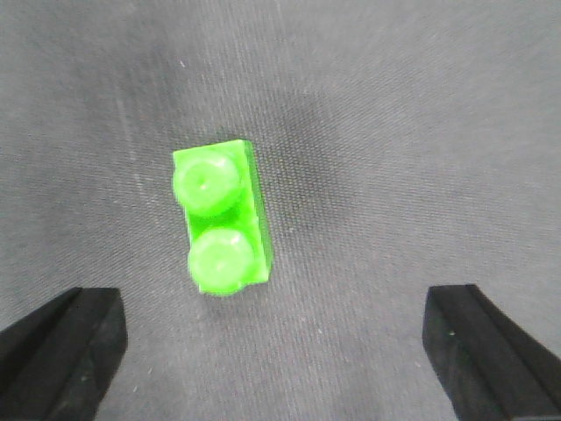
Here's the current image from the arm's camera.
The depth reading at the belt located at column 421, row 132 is 210 mm.
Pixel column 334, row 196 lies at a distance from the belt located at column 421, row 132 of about 52 mm.
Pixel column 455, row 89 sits 208 mm from the camera.
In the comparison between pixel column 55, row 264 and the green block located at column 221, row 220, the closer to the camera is the green block located at column 221, row 220.
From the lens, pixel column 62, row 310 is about 94 mm away.
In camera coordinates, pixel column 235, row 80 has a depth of 213 mm.
